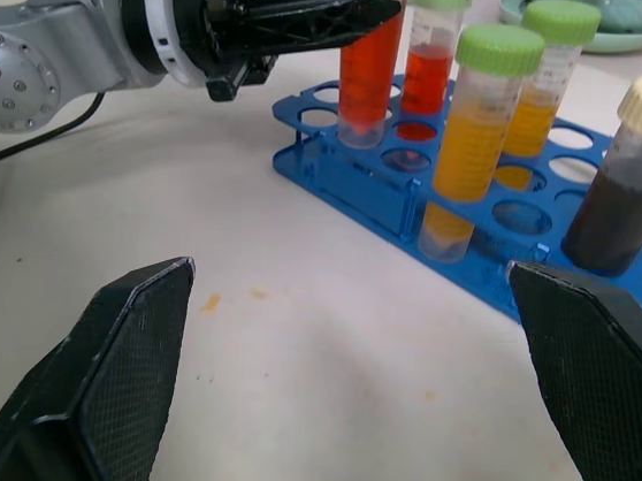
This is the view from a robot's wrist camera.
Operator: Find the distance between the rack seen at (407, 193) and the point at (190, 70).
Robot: 5.0 inches
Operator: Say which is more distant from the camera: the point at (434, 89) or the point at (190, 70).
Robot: The point at (434, 89)
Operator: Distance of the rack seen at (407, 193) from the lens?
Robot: 9.4 inches
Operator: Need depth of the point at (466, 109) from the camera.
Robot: 7.6 inches
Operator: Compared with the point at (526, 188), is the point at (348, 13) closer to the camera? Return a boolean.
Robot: True
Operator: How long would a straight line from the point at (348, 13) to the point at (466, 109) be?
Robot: 2.6 inches
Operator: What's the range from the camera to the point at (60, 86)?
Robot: 9.2 inches
